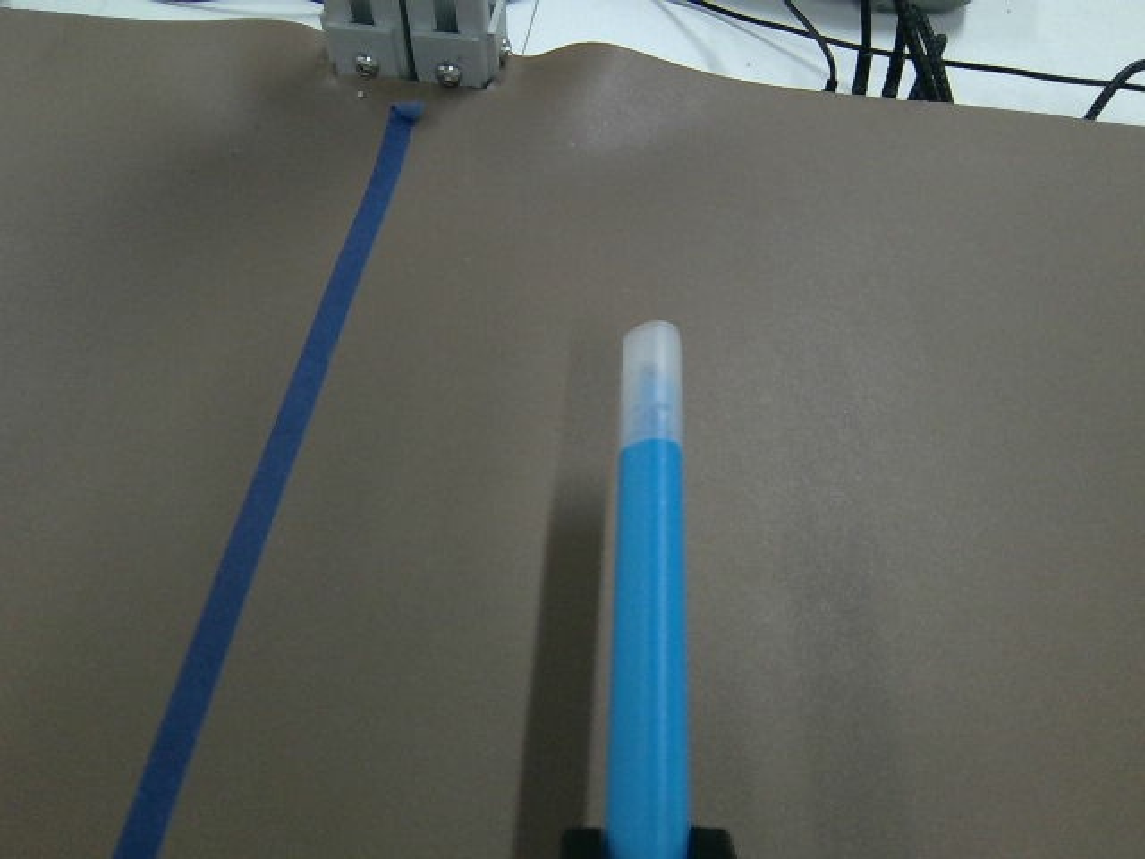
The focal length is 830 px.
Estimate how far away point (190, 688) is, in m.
0.210
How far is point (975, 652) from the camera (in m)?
0.221
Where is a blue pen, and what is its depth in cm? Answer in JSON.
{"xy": [646, 827], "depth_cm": 14.3}
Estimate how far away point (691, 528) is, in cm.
23.8
